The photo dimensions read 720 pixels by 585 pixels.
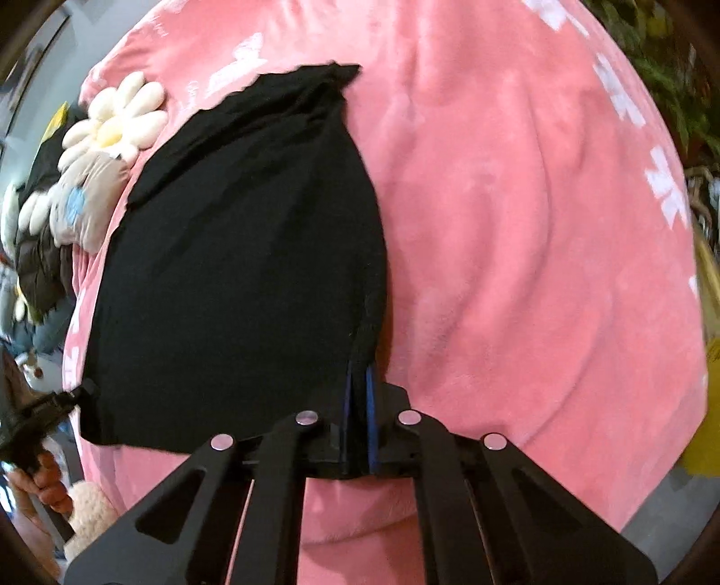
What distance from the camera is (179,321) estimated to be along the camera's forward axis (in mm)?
190

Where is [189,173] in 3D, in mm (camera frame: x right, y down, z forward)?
(-215, -150, 279)

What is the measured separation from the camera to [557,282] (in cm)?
15.3

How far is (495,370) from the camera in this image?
5.38 inches

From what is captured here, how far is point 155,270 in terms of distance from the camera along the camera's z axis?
0.740ft

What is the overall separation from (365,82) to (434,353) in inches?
13.11

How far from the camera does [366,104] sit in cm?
25.3

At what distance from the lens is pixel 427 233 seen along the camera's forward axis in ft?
0.585

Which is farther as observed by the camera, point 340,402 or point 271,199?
point 271,199

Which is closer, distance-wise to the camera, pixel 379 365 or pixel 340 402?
pixel 340 402

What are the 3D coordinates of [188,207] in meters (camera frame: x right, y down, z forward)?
(-0.182, -0.090, 0.244)

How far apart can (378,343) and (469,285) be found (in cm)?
6.5

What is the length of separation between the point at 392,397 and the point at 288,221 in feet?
0.485

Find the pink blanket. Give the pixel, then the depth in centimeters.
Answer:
(517,224), 16.8 centimeters

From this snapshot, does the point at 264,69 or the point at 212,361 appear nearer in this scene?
the point at 212,361

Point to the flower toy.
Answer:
(114, 121)

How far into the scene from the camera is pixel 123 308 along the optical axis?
0.222 meters

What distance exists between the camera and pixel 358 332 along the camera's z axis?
0.153m

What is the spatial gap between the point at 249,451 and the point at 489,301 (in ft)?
0.477
